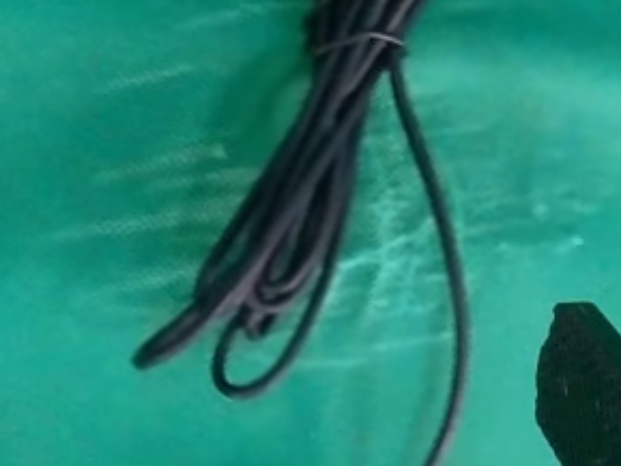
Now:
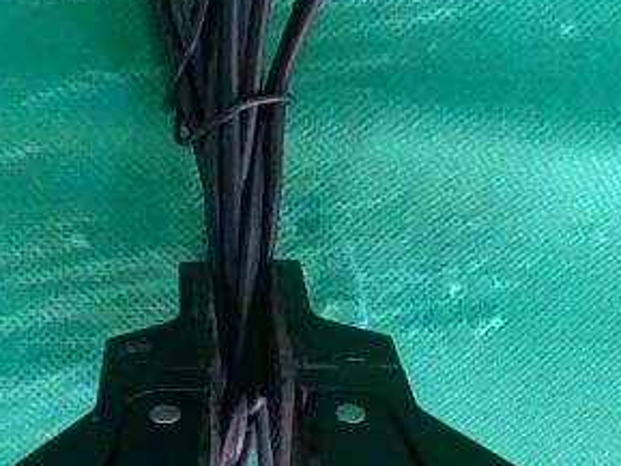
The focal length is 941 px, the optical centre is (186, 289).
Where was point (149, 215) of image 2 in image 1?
[279, 130]
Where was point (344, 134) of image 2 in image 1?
[449, 66]
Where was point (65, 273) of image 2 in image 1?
[205, 179]
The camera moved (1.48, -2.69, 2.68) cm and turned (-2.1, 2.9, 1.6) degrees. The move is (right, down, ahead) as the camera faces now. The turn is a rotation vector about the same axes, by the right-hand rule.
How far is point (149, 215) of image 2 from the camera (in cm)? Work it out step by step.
In image 1: (279, 130)
Lens distortion: small
With the camera's turn undone = (279, 130) rotated by (2.1, -2.9, -1.6) degrees = (227, 93)
Parallax in y = 93 − 215 = -122 px
Pixels from centre = 93 − 289 = -196 px
Depth = (focal length × move down − pixels from centre × move ahead) / parallax = (941 × (-2.69) − (-196) × 2.68) / (-122) = (-2531.29 − (-525.28)) / (-122) = -2006.01 / (-122) = 16.4 cm
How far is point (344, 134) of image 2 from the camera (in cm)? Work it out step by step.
In image 1: (449, 66)
Lens distortion: small
With the camera's turn undone = (449, 66) rotated by (2.1, -2.9, -1.6) degrees = (394, 26)
Parallax in y = 26 − 134 = -108 px
Pixels from centre = 26 − 289 = -263 px
Depth = (focal length × move down − pixels from centre × move ahead) / parallax = (941 × (-2.69) − (-263) × 2.68) / (-108) = (-2531.29 − (-704.84)) / (-108) = -1826.45 / (-108) = 16.9 cm
